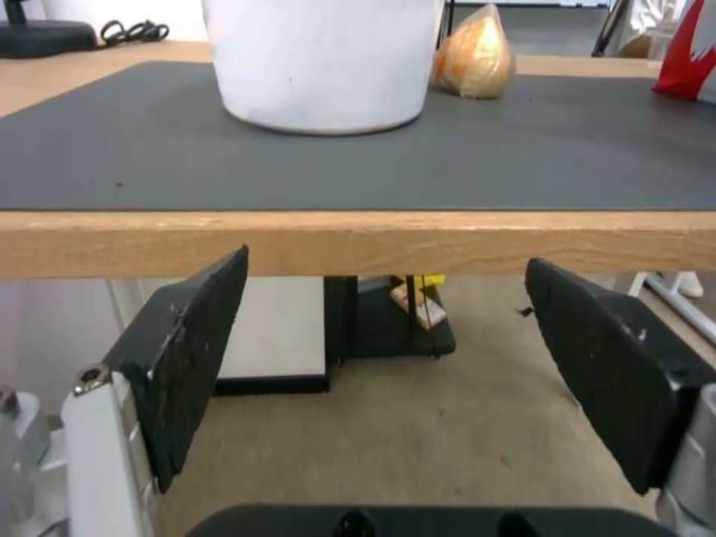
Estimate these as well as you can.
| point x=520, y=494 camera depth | 94.7 centimetres. |
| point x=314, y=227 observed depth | 20.1 centimetres. |
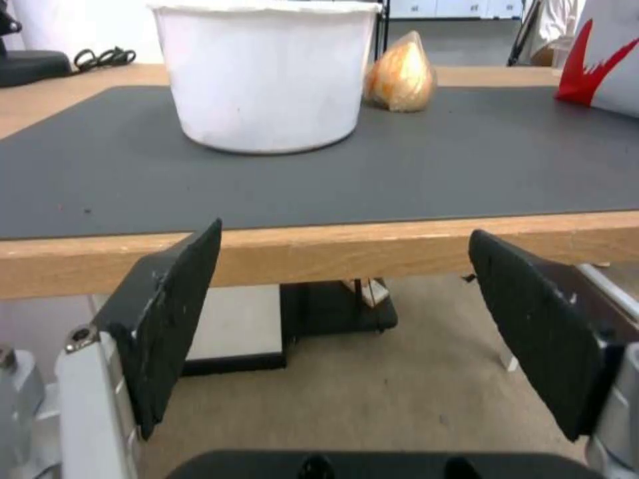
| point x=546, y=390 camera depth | 8.9 centimetres. |
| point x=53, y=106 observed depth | 42.4 centimetres. |
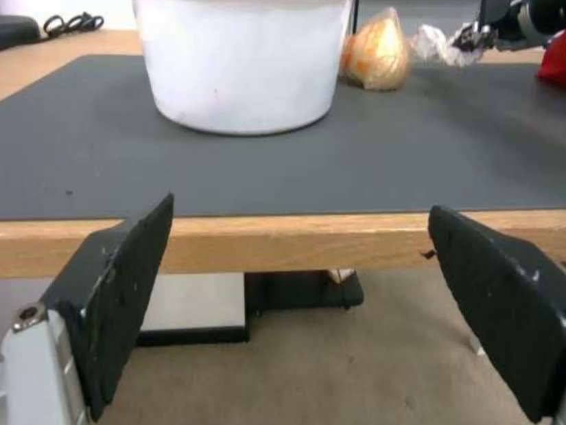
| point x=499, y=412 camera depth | 102.6 centimetres. |
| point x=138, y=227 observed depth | 10.1 centimetres. |
